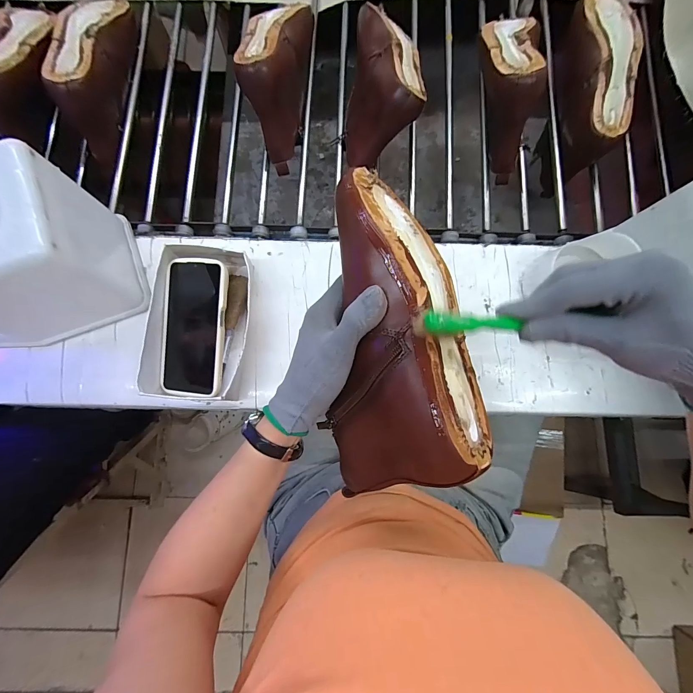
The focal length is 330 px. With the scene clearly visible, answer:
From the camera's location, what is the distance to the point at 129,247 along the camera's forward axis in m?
0.44

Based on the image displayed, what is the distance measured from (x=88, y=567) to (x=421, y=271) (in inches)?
67.45

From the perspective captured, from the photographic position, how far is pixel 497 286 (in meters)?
0.46

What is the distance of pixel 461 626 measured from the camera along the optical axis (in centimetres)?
19.2

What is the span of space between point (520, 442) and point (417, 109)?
51.7 centimetres

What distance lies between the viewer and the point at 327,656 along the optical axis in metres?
0.17

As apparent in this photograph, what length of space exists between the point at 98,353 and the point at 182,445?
2.729 ft

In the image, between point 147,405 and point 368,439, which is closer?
point 368,439

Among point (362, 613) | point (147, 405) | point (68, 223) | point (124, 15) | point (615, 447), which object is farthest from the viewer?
point (615, 447)

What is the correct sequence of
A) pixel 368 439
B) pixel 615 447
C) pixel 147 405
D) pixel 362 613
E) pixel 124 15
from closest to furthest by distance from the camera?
pixel 362 613
pixel 368 439
pixel 147 405
pixel 124 15
pixel 615 447

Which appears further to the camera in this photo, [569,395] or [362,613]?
[569,395]

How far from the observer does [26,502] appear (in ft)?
2.01

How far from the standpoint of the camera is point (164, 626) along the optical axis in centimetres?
22.4

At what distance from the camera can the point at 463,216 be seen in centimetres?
69.5

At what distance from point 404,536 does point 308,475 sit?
0.21m

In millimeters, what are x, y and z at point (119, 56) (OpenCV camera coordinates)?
(-352, -448, 502)

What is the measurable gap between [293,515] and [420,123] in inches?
31.30

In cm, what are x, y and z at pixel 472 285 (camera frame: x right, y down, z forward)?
(17.3, -8.4, 46.1)

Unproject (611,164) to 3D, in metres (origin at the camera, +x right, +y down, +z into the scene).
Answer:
(0.434, -0.299, 0.555)

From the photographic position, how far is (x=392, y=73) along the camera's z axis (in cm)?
43.6

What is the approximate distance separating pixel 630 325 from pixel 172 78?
28.52 inches

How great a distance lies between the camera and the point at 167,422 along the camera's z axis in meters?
1.19
